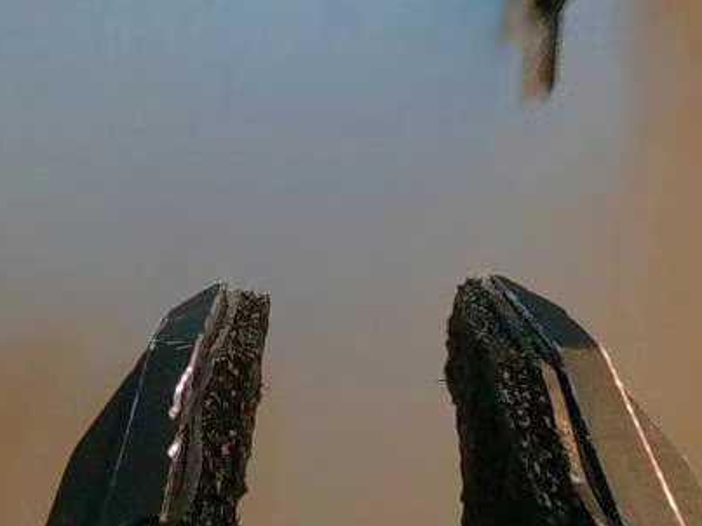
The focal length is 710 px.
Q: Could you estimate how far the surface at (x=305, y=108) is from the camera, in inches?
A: 7.3
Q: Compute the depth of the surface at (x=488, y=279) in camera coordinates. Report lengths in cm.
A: 10.5
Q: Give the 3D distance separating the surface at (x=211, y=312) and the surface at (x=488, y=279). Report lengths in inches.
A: 1.6
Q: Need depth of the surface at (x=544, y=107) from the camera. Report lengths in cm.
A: 24.0
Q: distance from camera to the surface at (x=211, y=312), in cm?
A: 9.6
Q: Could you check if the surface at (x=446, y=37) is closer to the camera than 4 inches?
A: no
